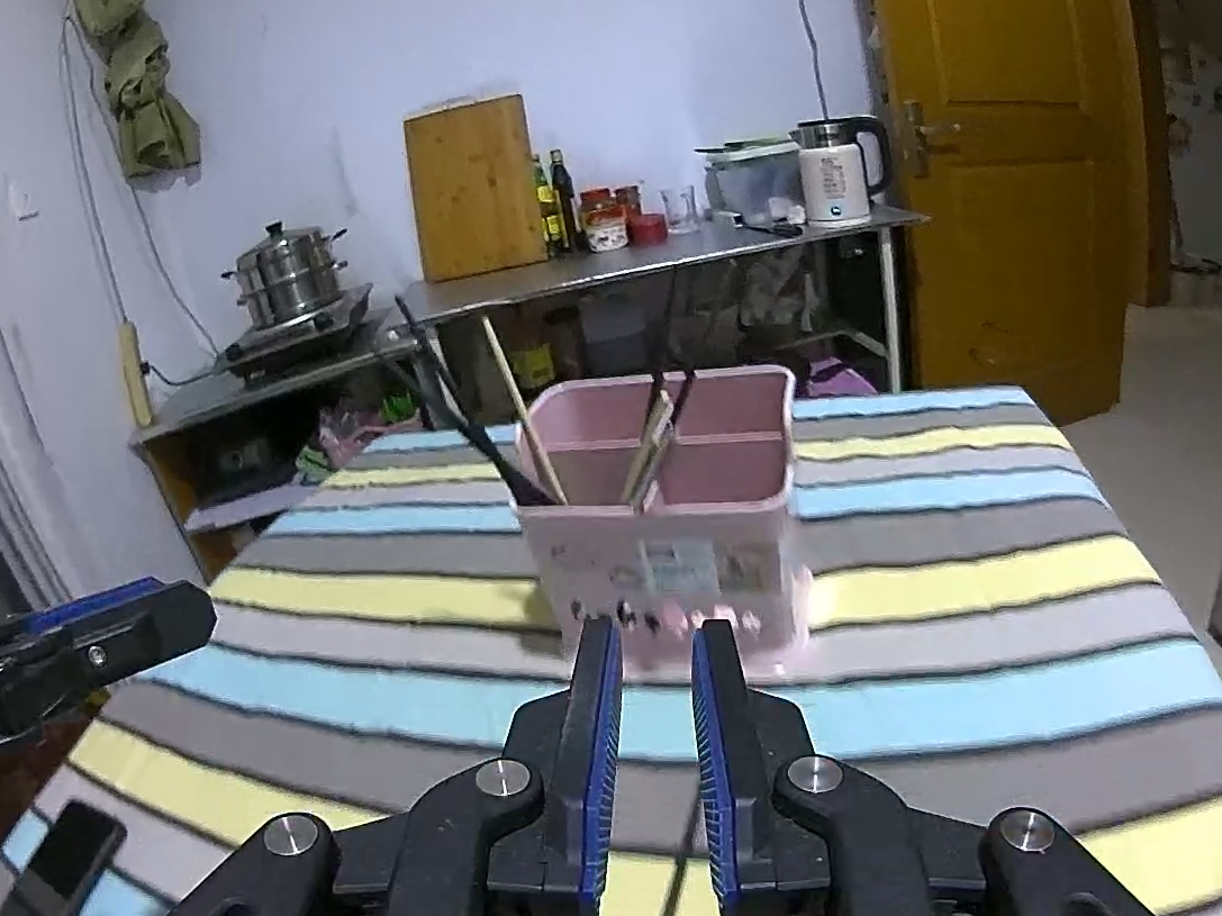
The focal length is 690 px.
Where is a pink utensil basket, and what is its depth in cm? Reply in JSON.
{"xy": [714, 549], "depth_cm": 33.7}
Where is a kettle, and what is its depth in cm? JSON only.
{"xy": [833, 163], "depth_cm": 132.1}
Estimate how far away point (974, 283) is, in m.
1.607
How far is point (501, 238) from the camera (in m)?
1.621
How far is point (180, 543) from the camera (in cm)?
135.3
